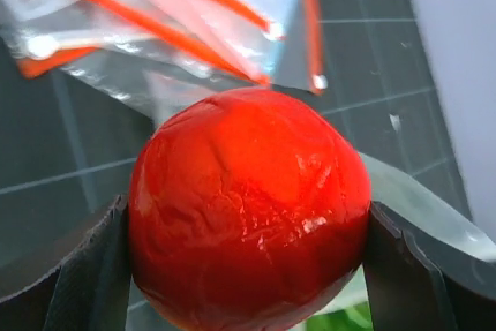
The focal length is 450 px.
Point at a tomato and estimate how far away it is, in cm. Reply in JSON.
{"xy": [252, 193], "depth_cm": 11.5}
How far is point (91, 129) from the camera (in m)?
0.343
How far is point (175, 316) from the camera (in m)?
0.125
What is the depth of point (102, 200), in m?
0.339
